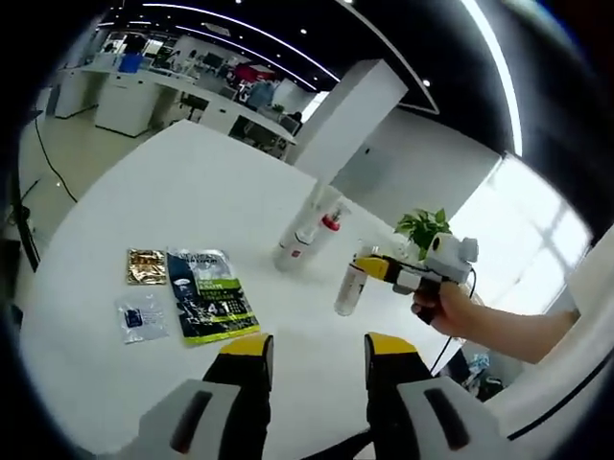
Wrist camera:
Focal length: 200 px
Pixel (429, 316) nearer to the lens than pixel (144, 263)? (yes/no)
Answer: no
I'd like the distance from the camera to pixel (221, 359). [cm] Just the number.
Answer: 7.4
How far away does pixel (443, 150) sit from the point where this was shot, in cm? Just the number.
Answer: 238.8
